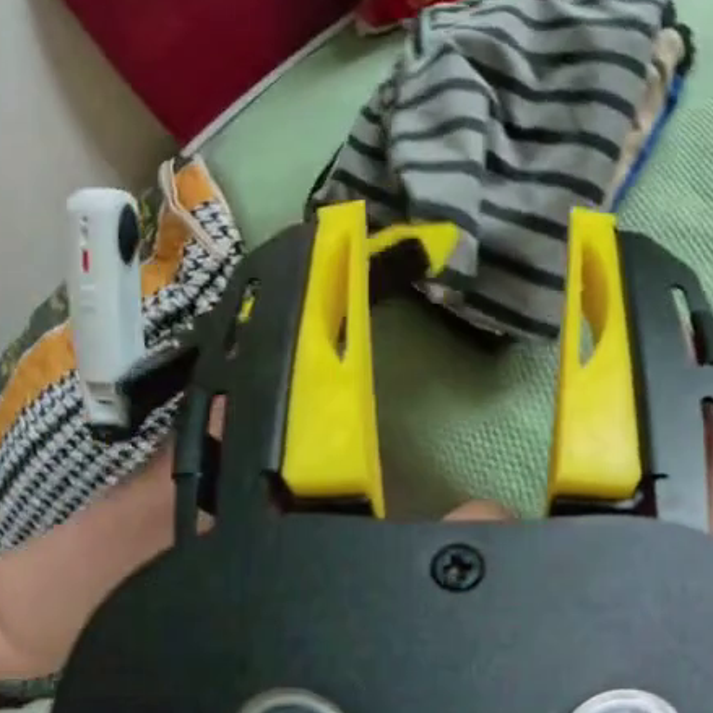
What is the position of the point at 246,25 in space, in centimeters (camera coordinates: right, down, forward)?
(-24.9, -61.0, 72.8)

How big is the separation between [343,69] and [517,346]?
0.651 meters

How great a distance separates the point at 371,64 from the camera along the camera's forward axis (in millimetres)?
679

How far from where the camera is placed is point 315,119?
662 mm

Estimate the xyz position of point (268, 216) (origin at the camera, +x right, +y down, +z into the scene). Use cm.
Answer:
(-12.4, -18.3, 60.8)

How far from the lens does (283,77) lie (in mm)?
816

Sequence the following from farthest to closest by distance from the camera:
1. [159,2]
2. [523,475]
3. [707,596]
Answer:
1. [159,2]
2. [523,475]
3. [707,596]

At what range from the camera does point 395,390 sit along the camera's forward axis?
40.2 centimetres

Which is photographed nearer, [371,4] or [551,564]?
[551,564]

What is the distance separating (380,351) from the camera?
1.398ft

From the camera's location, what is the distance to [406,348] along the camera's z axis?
15.97 inches

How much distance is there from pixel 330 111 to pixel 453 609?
2.393ft

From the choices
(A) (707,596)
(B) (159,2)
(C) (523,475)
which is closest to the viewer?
(A) (707,596)

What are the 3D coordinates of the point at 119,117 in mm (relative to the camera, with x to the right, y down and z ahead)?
(-508, -437, 798)

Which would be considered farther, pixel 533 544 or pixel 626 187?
pixel 626 187

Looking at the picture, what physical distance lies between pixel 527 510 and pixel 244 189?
595 mm

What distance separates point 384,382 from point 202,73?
72.5cm

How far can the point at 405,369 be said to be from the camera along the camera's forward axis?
0.400 meters

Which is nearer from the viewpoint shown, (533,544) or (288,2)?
(533,544)

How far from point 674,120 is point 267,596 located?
1.481 feet

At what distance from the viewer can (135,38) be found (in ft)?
2.218

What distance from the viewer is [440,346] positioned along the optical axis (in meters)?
0.380
